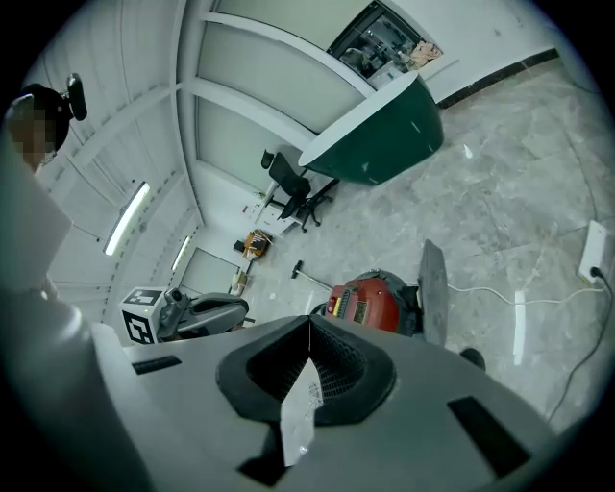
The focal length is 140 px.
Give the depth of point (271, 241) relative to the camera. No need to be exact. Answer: 167 in
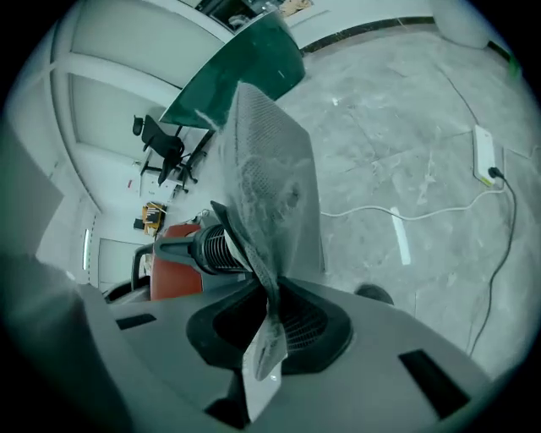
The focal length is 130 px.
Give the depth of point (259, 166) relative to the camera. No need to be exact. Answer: 4 in
